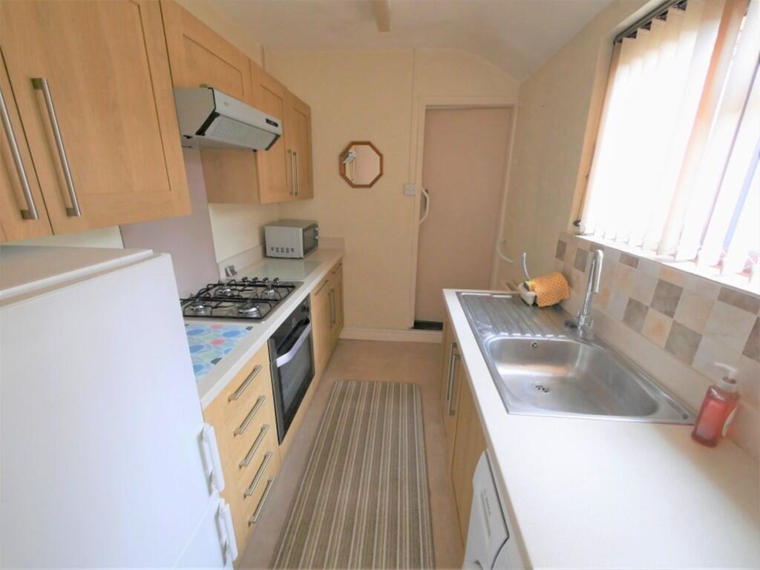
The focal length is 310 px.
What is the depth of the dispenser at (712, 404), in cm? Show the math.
Opposite edges: (733, 367), (704, 445)
Actual span ≈ 19.1 cm
Span in the image = √((733 - 704)² + (445 - 367)²) = 83 px
Distance from the camera = focal length · actual span / span in the image = 310 · 19.1 / 83 = 71.3 cm
